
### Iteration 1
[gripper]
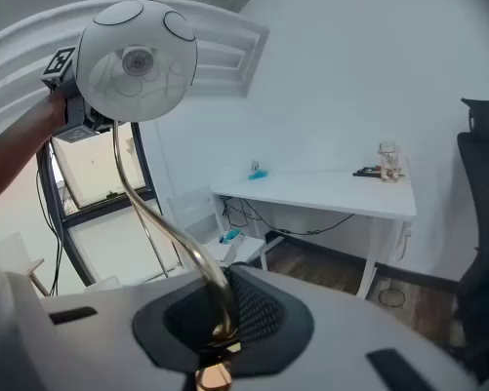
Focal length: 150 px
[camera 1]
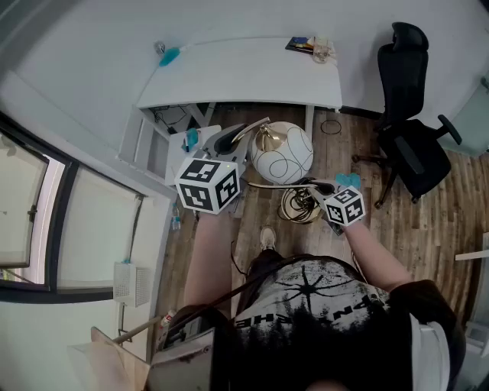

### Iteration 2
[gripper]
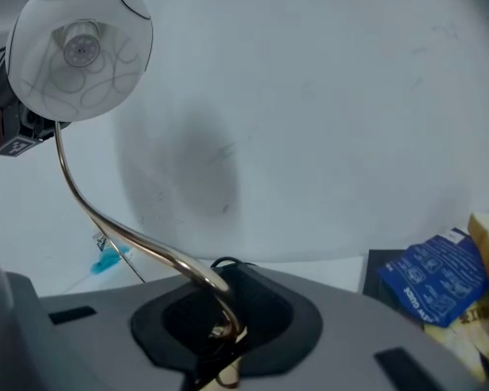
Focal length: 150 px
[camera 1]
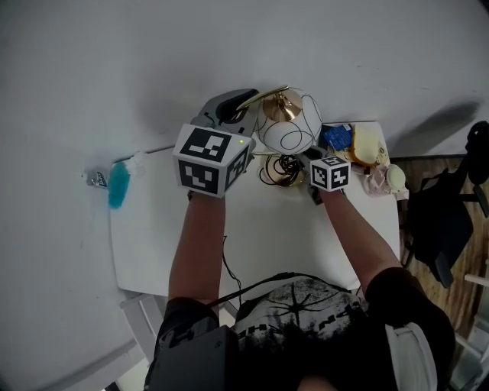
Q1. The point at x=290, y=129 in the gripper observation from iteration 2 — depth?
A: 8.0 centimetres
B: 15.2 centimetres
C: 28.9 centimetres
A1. B

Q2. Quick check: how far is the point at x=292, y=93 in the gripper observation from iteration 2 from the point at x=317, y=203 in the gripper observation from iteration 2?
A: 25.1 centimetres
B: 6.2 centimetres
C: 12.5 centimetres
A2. C

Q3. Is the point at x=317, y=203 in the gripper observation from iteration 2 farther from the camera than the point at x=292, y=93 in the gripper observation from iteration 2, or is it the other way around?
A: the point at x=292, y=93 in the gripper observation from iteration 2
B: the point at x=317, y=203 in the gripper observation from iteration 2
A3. B

